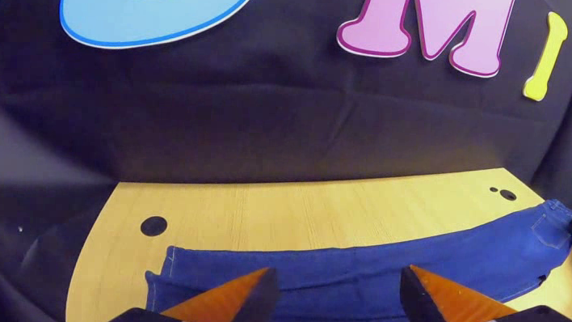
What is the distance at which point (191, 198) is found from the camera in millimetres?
423

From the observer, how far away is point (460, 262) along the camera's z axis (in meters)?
0.286

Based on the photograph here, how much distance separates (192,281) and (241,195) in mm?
199

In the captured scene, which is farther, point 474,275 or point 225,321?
point 474,275

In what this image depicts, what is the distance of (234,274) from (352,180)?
0.293m

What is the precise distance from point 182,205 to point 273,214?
0.155 metres

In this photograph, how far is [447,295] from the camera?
8.9cm

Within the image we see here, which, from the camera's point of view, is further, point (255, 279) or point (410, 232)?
point (410, 232)

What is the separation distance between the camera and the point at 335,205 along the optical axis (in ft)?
1.380

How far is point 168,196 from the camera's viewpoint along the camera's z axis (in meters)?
0.424

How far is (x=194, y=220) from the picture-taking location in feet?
1.249

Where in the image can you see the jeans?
[355,281]

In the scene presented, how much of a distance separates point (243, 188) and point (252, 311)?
35.0 cm

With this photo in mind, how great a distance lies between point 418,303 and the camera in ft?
0.312

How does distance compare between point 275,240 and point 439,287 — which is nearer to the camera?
point 439,287

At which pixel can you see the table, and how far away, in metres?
(324, 205), 0.421 metres

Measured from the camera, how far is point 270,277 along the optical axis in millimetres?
147

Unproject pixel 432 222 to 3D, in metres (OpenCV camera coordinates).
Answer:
(0.241, 0.121, 0.371)

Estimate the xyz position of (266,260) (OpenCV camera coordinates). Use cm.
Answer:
(-3.1, 14.6, 31.6)
